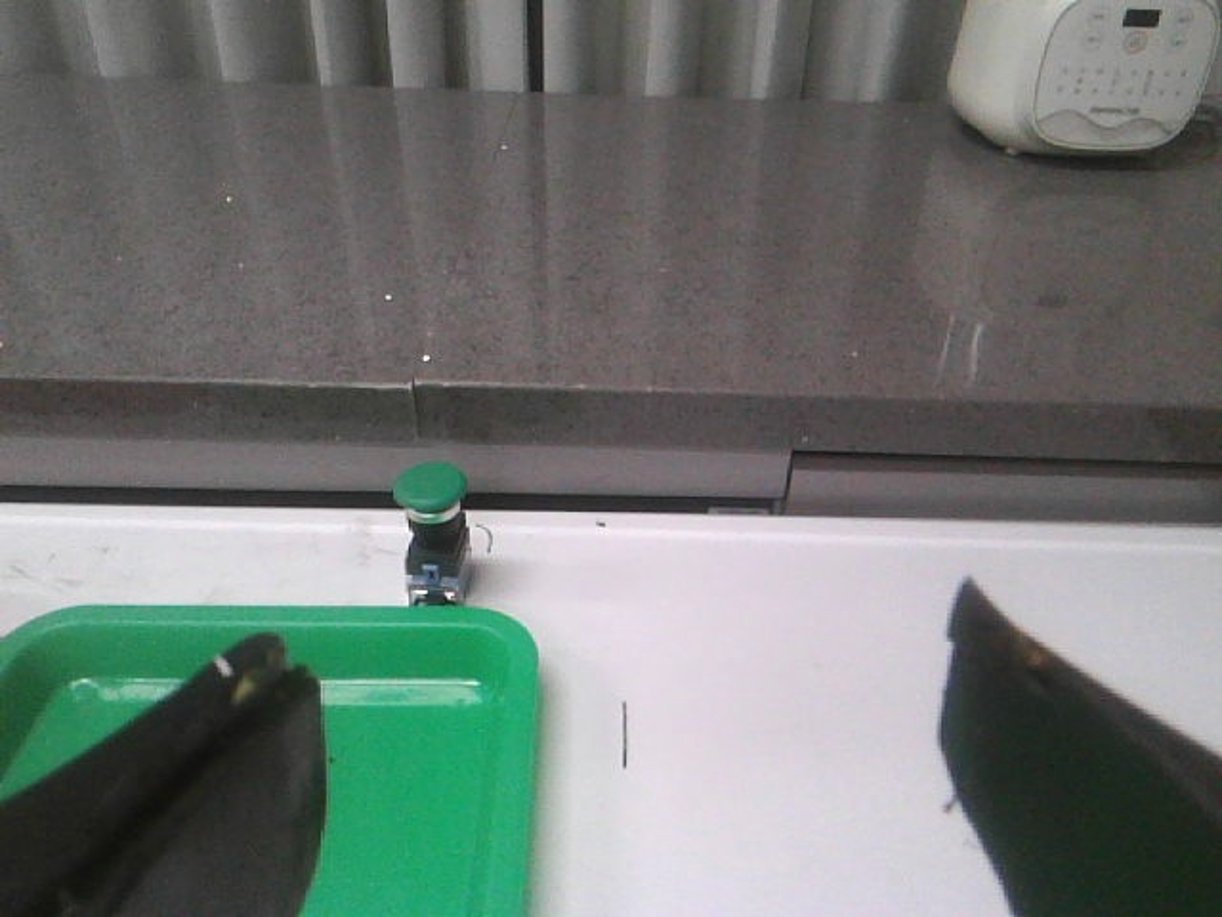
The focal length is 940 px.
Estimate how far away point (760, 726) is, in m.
0.46
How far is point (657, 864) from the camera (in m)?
0.40
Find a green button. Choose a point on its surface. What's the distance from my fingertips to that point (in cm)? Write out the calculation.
Where the fingertips would meet: pixel (629, 694), depth: about 11.7 cm
Green button: pixel (430, 486), depth: about 49.0 cm
Ahead = object depth - fingertip depth = 49.0 - 11.7 = 37.3 cm
Right of the fingertips: about -9.4 cm
Down from the fingertips: about -0.6 cm
Total distance = sqrt(ahead^2 + right^2 + down^2) = sqrt(37.3^2 + (-9.4)^2 + (-0.6)^2) = 38.5 cm
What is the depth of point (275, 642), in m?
0.11
